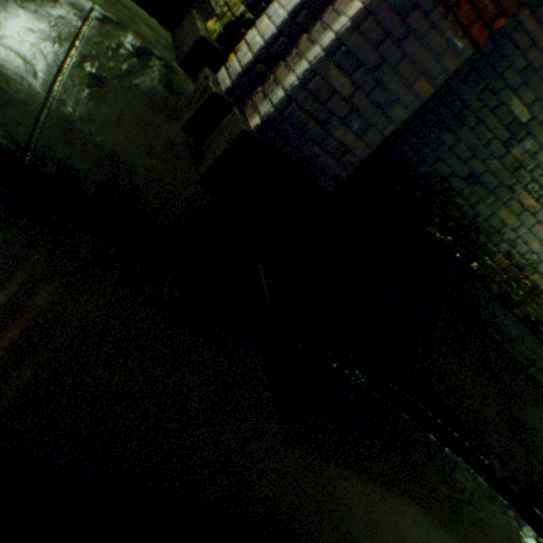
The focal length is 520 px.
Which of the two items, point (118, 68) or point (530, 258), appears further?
point (530, 258)

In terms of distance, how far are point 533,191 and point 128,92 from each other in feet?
10.2

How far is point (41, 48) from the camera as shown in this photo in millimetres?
2417

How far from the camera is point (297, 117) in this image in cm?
283

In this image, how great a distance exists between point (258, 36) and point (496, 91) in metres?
1.80

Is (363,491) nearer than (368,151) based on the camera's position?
Yes

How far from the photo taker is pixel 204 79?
3020 mm

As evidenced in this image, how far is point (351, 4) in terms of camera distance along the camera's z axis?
263 cm

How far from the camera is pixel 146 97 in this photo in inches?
111

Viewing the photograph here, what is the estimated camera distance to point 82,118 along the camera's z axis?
2398 mm

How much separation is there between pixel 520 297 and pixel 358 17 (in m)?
2.95

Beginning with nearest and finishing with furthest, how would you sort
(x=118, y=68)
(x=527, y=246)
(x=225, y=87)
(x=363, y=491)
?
(x=363, y=491) → (x=118, y=68) → (x=225, y=87) → (x=527, y=246)

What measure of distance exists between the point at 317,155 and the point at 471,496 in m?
2.17

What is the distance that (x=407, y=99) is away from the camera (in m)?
2.90

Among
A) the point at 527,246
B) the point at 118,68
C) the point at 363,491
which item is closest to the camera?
the point at 363,491

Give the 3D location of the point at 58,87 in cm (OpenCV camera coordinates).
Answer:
(-99, -86, 239)

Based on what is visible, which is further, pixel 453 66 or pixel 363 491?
pixel 453 66

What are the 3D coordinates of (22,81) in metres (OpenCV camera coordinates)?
(-1.08, -0.83, 2.23)

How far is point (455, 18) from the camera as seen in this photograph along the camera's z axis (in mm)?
2669

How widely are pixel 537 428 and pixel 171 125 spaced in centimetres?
358

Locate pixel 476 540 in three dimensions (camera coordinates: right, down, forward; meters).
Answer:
(1.05, 1.38, 2.75)

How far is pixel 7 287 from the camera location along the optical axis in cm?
162

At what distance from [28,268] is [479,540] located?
2.57 meters
